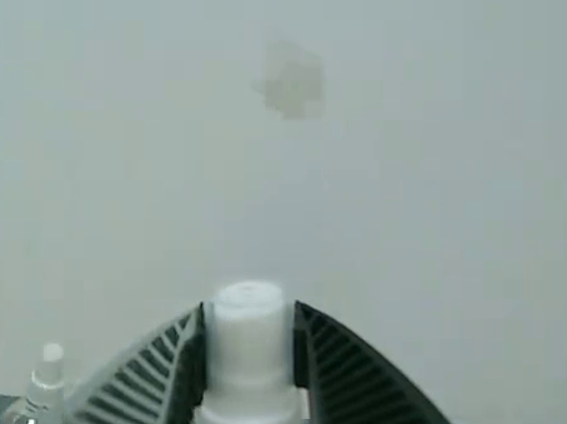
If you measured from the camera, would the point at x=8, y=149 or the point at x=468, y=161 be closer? The point at x=8, y=149
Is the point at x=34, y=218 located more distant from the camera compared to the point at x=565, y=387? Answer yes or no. No
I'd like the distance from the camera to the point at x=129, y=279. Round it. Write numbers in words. Twenty-three inches
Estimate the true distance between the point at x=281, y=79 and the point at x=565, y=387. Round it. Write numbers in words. Twenty-three inches
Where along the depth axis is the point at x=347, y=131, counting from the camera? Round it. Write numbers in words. Twenty-four inches
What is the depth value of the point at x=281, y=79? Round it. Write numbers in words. Twenty-two inches
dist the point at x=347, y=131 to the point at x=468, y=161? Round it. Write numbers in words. Six inches
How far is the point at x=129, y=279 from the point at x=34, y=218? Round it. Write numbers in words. Four inches
